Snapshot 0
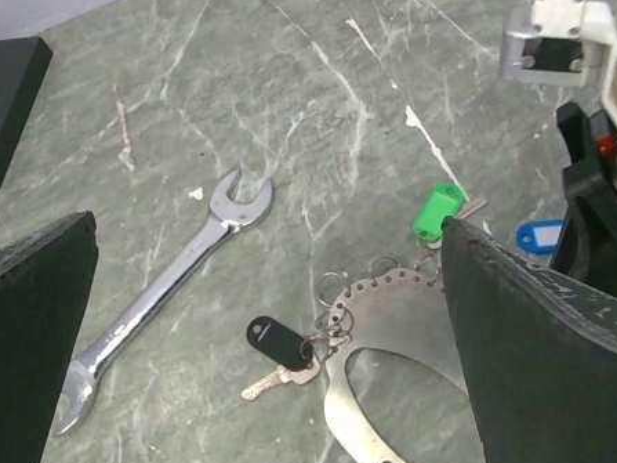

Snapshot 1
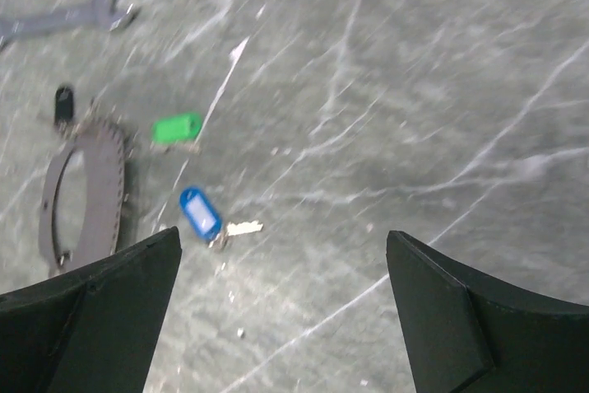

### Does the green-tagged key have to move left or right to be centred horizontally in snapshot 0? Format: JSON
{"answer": "left"}

